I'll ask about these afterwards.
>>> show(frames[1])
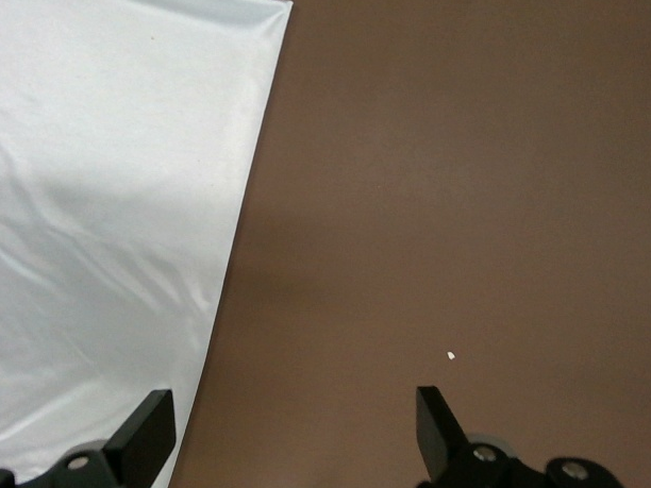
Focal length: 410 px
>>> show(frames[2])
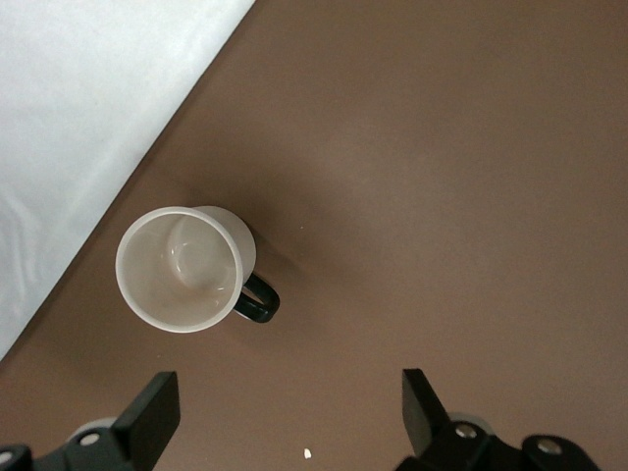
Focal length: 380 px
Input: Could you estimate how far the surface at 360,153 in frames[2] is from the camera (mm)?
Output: 348 millimetres
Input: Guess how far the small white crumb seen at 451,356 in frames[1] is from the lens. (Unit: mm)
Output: 525 millimetres
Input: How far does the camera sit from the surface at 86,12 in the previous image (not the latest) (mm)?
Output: 473 millimetres
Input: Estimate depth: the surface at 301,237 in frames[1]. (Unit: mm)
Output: 507 millimetres
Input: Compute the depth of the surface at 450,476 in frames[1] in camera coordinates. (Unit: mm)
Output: 96 millimetres
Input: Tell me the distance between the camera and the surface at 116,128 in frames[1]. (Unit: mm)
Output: 491 millimetres
